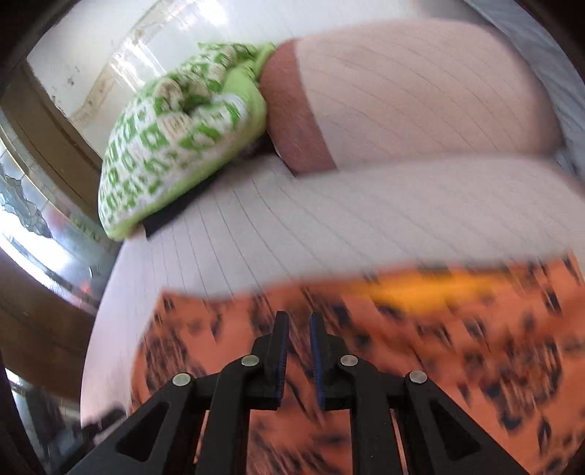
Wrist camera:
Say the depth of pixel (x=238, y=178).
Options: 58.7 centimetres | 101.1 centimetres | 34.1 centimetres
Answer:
34.1 centimetres
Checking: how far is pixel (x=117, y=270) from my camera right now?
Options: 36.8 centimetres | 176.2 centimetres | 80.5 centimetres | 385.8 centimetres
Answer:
36.8 centimetres
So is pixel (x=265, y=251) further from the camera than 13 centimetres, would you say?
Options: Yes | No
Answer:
Yes
